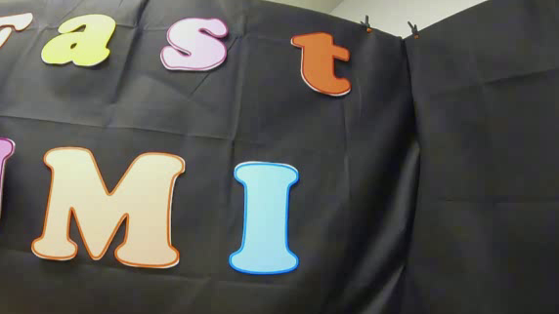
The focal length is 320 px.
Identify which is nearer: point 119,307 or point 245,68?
point 119,307

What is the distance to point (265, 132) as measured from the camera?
825mm

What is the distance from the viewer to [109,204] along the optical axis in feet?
2.03

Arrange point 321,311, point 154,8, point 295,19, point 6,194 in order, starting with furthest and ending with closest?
point 295,19 → point 154,8 → point 321,311 → point 6,194

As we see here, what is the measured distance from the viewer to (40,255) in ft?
1.72

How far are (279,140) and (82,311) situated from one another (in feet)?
2.28

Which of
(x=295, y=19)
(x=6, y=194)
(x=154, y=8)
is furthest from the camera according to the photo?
(x=295, y=19)

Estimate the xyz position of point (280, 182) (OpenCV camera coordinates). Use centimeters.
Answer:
(0.4, 7.3, 78.5)

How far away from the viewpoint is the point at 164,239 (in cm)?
63.9

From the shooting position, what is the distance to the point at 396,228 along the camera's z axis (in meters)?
0.89

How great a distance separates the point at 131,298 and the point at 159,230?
0.639 feet

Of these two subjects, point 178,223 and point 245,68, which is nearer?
point 178,223

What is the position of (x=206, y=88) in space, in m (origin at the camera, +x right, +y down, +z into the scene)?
(-0.189, -0.217, 0.819)

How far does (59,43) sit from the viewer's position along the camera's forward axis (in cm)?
70.8

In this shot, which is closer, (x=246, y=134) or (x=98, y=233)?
(x=98, y=233)

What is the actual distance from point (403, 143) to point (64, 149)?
0.99m

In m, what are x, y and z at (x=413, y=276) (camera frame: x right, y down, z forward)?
(0.434, 0.392, 0.844)

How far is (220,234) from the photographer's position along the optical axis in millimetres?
689

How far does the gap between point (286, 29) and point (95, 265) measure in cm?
97.6

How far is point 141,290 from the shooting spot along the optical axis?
58.6 centimetres

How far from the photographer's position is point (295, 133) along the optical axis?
85.6 cm

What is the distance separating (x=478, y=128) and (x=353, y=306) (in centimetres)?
70.3

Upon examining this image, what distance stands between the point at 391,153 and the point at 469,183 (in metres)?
0.27
